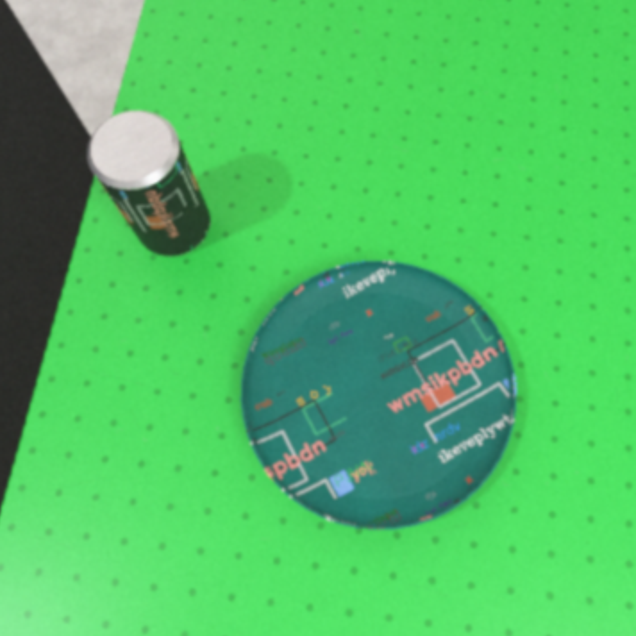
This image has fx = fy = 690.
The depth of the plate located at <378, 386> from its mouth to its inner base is 1.5 centimeters.
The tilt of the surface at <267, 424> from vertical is 69 deg.
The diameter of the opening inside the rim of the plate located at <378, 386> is 21.4 centimeters.
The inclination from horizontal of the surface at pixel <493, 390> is 22 deg.
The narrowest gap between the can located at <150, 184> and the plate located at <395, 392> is 9.3 centimeters.
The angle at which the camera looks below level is 70 deg.
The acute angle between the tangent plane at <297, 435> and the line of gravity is 90 deg.
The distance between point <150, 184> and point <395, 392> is 24.4 centimeters.
